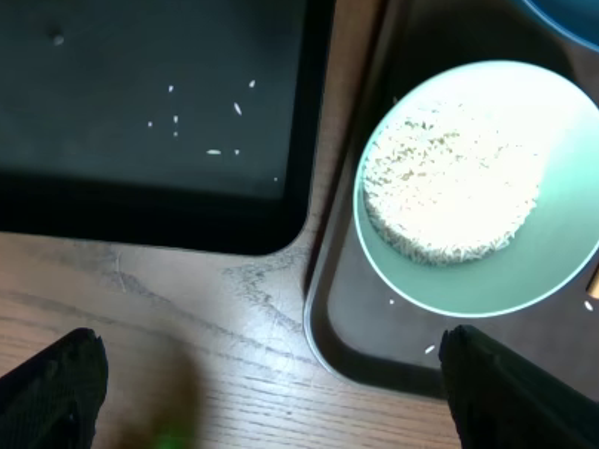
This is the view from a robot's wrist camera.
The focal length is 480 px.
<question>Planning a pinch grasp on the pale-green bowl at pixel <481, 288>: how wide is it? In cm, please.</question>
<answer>I'd say 12.0 centimeters.</answer>
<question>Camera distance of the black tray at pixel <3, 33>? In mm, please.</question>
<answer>The depth is 242 millimeters.</answer>
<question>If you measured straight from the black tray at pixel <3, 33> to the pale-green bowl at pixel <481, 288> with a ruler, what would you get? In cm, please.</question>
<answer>Around 27.5 centimeters.</answer>
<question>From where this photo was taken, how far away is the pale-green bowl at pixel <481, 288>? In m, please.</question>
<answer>Approximately 0.245 meters.</answer>
